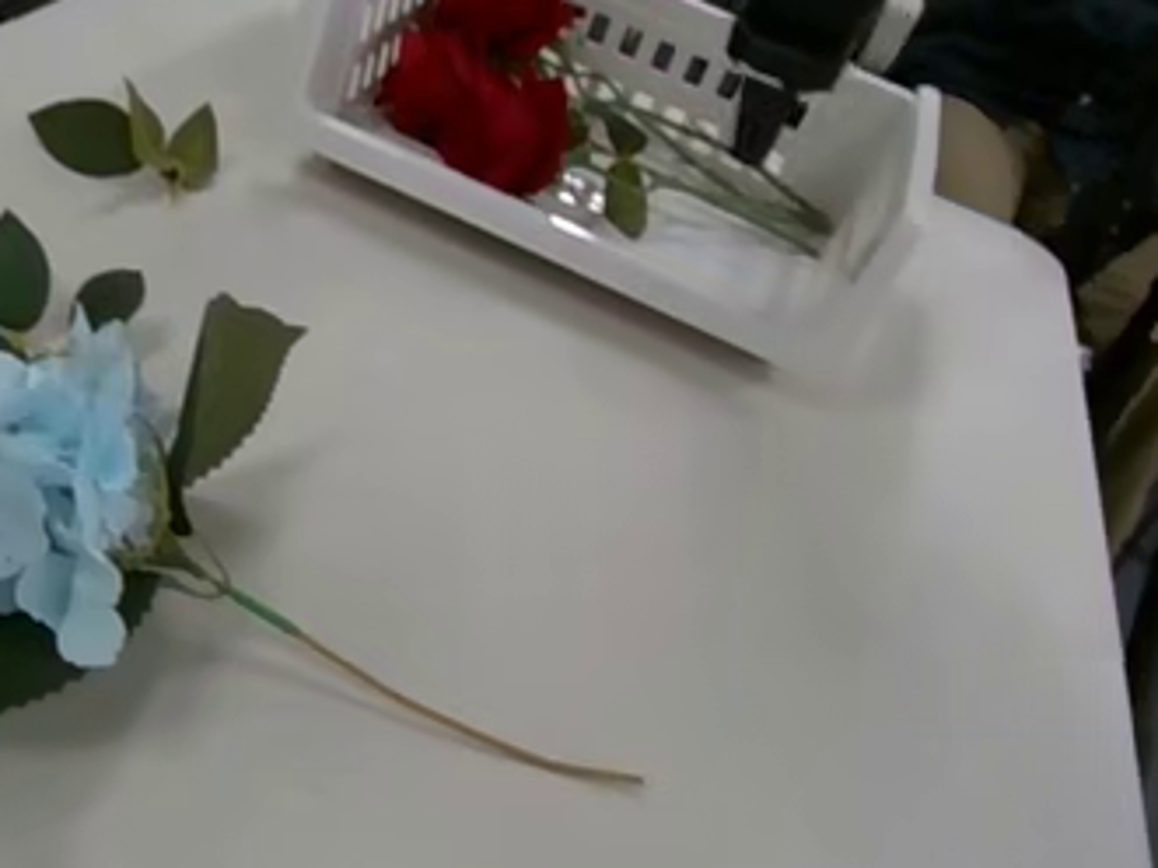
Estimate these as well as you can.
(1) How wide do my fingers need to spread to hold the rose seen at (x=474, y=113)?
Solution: 6.4 centimetres
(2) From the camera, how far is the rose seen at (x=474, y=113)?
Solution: 81.1 centimetres
